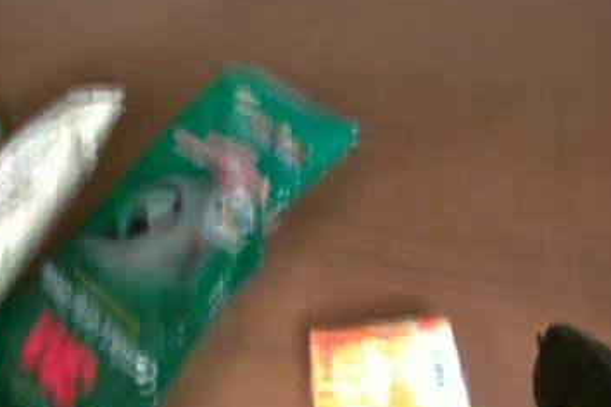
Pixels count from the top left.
To back off from the green packet at (x=95, y=331), should the gripper head right or left in the camera's view?
1: left 2: right
Answer: 2
Which vertical edge of the frame is not the closest one to the green packet at (x=95, y=331), right or left?
1: left 2: right
Answer: 2
